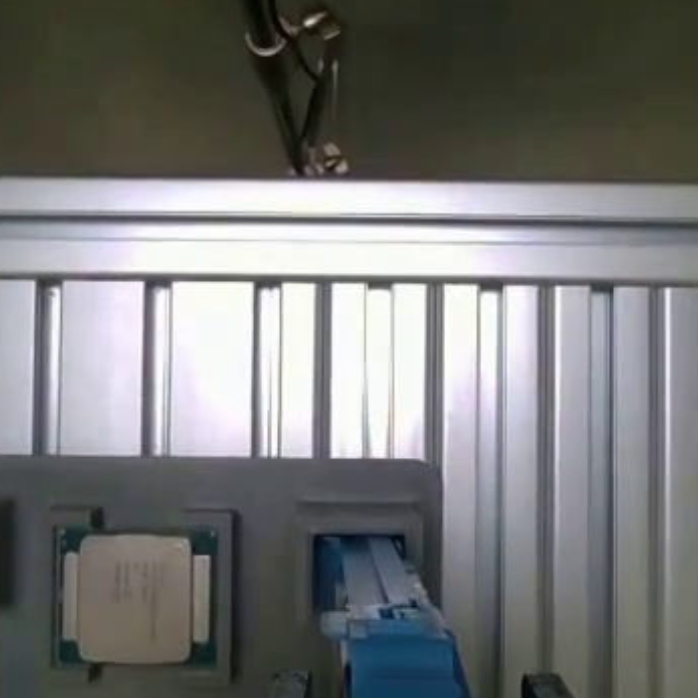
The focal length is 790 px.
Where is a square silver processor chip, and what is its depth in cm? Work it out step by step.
Position in the image: (129, 578)
Edge pixels: (129, 536), (129, 662)
Size in pixels = 662 - 536 = 126 px
Physical size ≈ 4.2 cm
Distance from the camera = focal length * physical size / size in pixels = 790 * 4.2 / 126 = 26.3 cm
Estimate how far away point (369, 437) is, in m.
0.28
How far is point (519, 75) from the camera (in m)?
1.12
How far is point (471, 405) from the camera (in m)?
0.28
